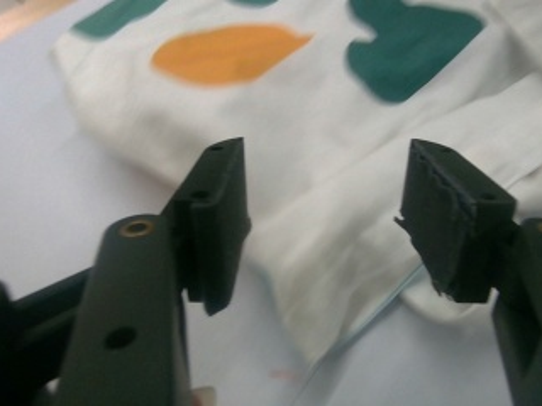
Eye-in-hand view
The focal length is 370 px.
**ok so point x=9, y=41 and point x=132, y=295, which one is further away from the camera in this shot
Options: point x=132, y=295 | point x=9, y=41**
point x=9, y=41

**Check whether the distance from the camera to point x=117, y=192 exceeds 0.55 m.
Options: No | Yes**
No

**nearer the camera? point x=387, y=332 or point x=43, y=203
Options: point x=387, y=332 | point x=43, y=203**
point x=387, y=332

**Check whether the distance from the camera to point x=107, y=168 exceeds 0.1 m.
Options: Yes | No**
Yes

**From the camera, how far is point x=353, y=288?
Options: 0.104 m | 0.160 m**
0.160 m

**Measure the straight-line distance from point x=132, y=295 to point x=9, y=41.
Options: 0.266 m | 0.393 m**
0.393 m

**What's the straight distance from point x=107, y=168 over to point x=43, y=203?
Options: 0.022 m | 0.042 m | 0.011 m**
0.042 m

